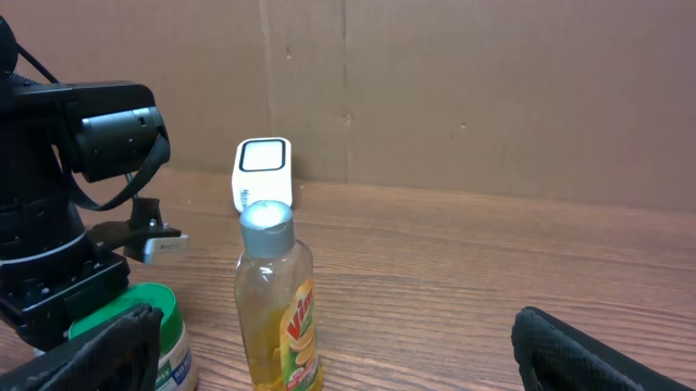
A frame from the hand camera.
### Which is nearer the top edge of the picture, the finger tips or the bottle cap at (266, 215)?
The bottle cap at (266, 215)

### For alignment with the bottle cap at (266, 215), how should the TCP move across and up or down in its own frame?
Left: 1.8 in, then down: 1.0 in

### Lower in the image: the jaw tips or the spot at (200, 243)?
The jaw tips

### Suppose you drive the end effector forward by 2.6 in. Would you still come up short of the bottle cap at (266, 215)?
Yes

